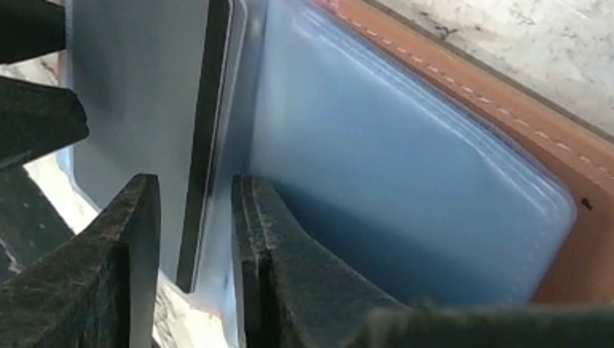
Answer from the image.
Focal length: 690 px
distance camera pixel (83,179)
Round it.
0.19 metres, roughly.
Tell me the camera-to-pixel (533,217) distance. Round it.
Estimated at 0.10 metres.
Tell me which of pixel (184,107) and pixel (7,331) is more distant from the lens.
I'd go with pixel (184,107).
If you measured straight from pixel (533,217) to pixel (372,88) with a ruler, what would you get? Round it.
~0.03 metres
